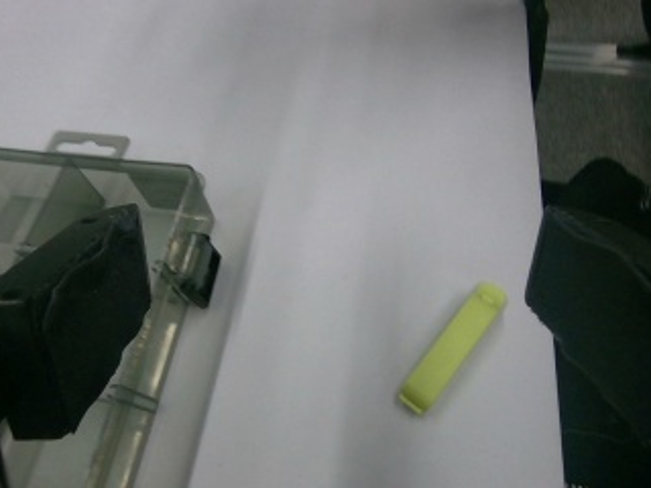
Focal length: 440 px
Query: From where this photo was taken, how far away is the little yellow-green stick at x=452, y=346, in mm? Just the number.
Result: 184
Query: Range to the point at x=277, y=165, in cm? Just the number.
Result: 24.5
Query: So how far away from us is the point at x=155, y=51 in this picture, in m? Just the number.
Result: 0.298
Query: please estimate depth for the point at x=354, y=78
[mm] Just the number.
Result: 275
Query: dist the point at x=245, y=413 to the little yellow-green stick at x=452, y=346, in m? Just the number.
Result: 0.091
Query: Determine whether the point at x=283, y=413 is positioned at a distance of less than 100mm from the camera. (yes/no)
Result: No
